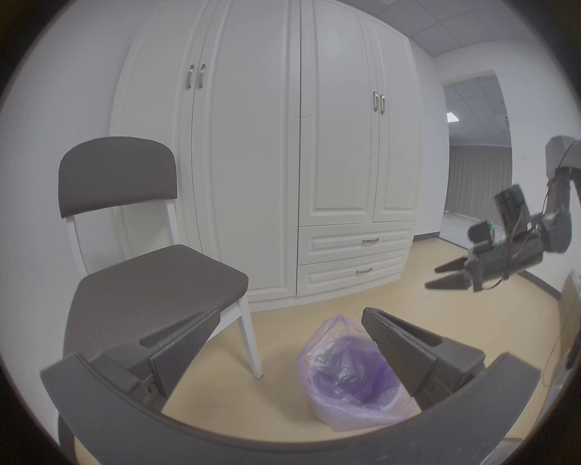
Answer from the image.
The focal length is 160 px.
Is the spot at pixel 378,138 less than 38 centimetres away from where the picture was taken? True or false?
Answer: false
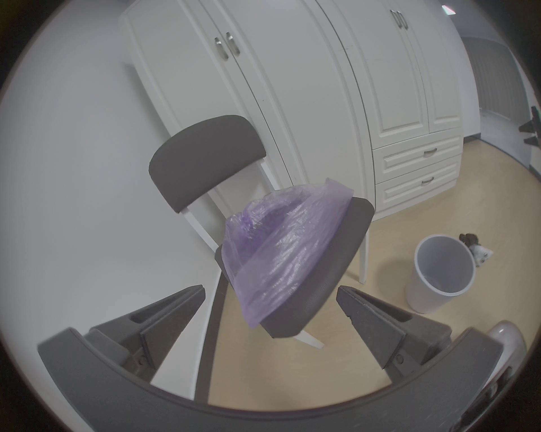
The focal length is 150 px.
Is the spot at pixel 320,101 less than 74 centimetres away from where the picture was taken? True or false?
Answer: true
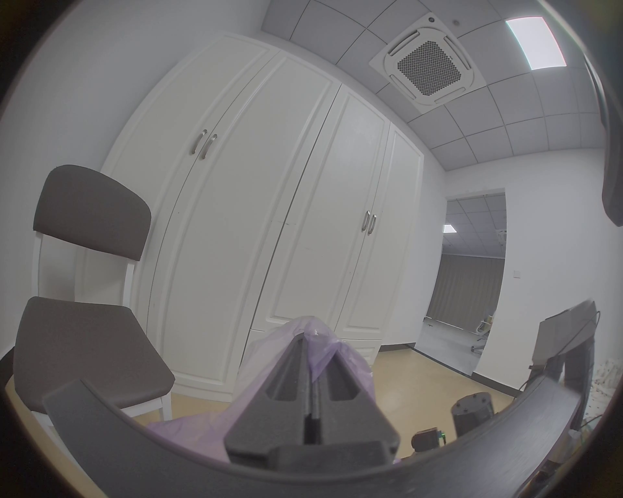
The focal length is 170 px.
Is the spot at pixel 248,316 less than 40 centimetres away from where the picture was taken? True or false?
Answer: false
